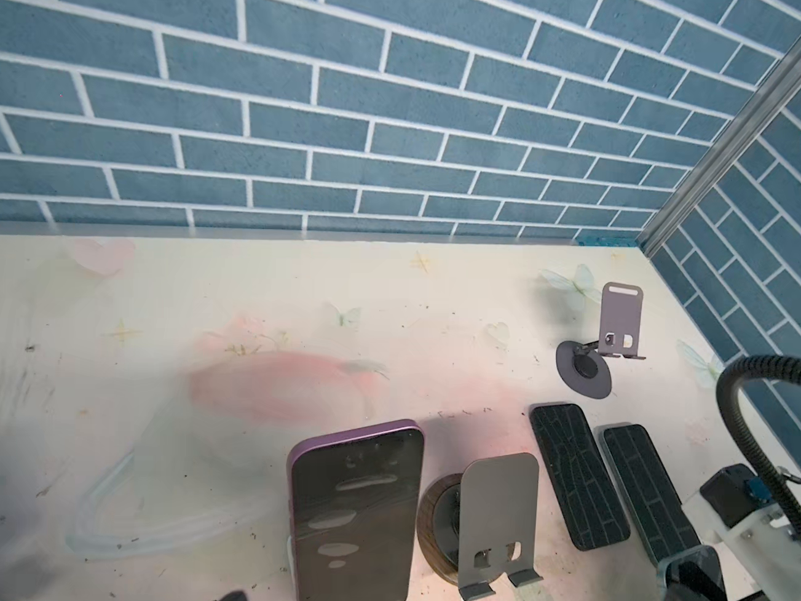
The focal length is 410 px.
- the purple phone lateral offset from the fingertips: Left 5.6 cm.
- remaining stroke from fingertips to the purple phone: 10.2 cm.
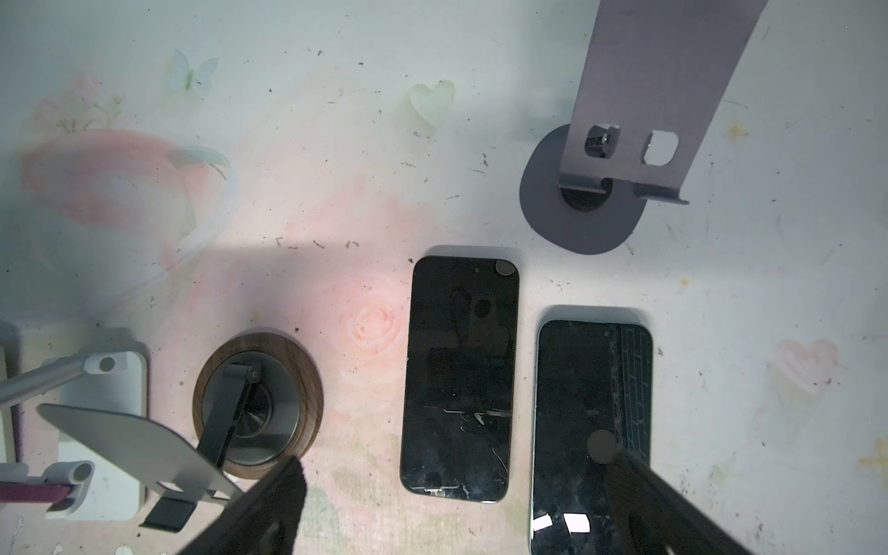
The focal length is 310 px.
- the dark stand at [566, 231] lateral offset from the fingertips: Right 8.0 cm.
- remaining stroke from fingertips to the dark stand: 14.8 cm.
